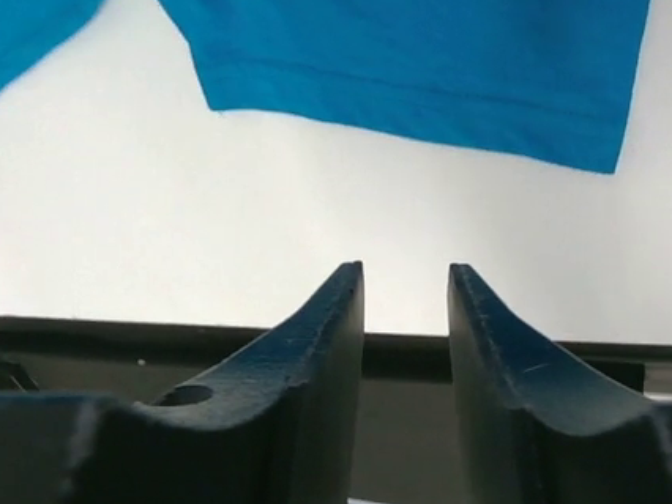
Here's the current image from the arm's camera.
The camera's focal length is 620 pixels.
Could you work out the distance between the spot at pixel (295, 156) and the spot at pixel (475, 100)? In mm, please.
84
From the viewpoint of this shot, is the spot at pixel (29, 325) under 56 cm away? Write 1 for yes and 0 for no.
1
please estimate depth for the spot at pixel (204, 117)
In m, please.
0.276
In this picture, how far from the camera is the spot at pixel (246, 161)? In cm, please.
27.9
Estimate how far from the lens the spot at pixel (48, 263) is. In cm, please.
38.6
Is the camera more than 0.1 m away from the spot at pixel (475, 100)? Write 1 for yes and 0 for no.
1
